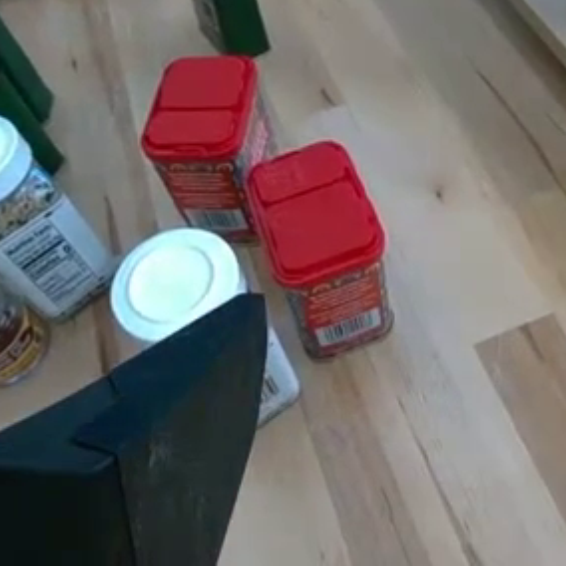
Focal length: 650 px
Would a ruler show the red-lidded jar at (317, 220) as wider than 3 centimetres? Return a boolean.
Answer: True
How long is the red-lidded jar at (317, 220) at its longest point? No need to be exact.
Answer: It measures roughly 9 centimetres.
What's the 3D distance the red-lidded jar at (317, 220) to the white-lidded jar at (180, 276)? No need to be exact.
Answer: About 6 centimetres, straight-line.
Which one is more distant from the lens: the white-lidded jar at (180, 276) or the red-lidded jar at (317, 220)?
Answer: The red-lidded jar, I'd say.
